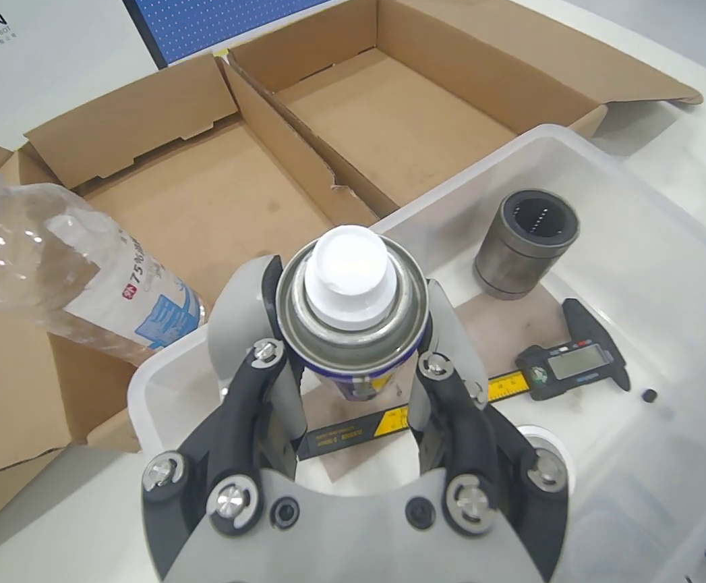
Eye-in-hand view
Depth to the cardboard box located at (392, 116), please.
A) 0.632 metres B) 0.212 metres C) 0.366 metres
C)
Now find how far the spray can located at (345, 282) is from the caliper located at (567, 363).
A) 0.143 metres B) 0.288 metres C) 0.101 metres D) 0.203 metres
D)
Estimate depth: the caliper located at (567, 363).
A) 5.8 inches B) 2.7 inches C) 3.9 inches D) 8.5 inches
D)
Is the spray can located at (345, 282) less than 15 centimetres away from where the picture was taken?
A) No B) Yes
B)
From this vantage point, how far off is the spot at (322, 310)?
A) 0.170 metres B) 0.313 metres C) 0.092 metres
C)
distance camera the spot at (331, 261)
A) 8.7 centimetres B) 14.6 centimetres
A)
